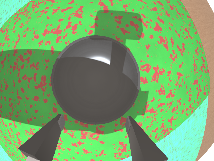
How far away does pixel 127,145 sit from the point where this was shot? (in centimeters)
14.4 centimeters, roughly.
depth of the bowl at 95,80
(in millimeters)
Its depth is about 126 millimeters.
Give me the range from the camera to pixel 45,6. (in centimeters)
Around 11.2 centimeters.
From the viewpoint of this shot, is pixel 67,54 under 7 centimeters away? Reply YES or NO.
NO
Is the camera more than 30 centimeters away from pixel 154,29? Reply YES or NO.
NO
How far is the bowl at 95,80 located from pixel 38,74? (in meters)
Roughly 0.090 meters.
